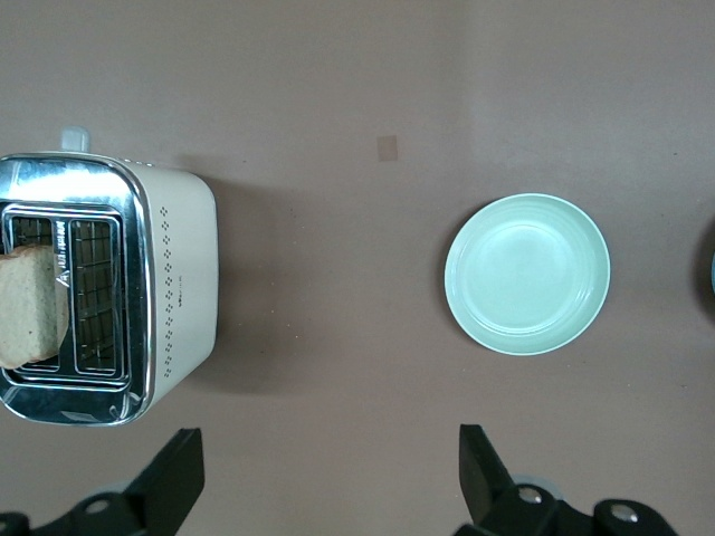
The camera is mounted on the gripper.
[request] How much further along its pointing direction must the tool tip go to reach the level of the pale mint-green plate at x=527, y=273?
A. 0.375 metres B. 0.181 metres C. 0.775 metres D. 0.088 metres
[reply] A
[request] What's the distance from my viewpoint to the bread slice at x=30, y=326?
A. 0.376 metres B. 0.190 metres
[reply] A
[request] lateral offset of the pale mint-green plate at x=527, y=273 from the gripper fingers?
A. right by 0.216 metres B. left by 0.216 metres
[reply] A
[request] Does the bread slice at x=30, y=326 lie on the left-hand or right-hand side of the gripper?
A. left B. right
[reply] A
